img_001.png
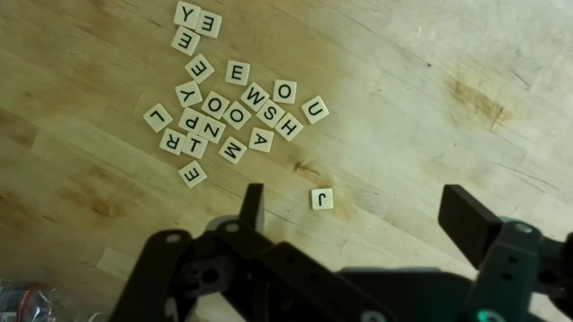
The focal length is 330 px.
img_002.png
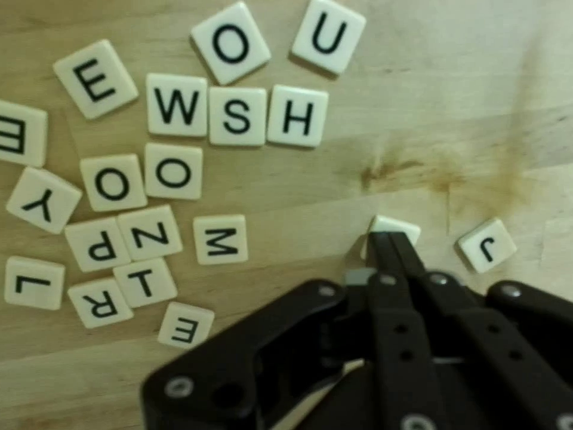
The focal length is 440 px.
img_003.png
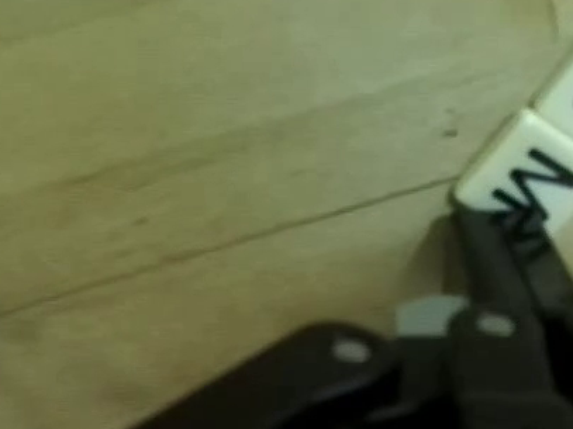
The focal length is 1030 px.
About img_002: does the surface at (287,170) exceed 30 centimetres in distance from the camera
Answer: No.
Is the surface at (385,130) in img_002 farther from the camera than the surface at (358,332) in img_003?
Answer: Yes.
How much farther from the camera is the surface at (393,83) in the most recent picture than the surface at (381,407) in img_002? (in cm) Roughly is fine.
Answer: 9 centimetres.
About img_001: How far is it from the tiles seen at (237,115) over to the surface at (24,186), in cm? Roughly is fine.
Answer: Approximately 20 centimetres.
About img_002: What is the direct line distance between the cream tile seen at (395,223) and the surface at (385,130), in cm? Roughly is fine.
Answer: Approximately 4 centimetres.
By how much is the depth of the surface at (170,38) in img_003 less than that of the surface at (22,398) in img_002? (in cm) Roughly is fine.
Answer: 4 centimetres.
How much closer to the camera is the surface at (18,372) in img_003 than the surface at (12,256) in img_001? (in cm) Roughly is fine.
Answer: 12 centimetres.
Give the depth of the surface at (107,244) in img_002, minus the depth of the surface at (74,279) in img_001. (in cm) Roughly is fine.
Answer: -14 centimetres.
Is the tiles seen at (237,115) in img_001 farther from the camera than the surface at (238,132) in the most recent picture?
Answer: Yes.
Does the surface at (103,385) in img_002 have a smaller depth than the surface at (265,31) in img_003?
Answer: No.
